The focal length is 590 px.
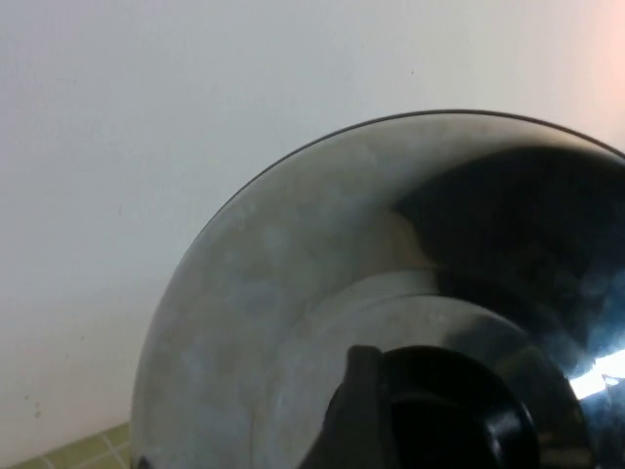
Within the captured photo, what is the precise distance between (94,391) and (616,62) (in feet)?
2.371

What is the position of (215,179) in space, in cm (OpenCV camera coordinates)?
(-7.7, -5.2, 48.1)

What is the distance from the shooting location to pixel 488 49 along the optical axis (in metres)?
0.581

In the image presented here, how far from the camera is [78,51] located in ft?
1.180

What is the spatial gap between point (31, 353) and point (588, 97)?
694 mm

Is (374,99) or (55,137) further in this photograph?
(374,99)

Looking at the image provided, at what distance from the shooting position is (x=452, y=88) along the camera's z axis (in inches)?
22.65

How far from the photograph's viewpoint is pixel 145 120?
41.4 centimetres

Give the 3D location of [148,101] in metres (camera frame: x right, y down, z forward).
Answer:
(-0.110, -0.098, 0.409)

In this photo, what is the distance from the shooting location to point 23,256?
40.0cm

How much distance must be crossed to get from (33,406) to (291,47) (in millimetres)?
342

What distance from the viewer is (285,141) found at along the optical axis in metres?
0.486

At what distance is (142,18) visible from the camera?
1.235 feet

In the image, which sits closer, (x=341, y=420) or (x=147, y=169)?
(x=341, y=420)

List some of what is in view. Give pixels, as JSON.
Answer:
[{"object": "knob", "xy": [439, 411]}, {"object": "lid", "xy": [312, 283]}]

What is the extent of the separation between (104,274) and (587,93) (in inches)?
24.50

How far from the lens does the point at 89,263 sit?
1.443 ft

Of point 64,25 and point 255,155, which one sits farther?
point 255,155
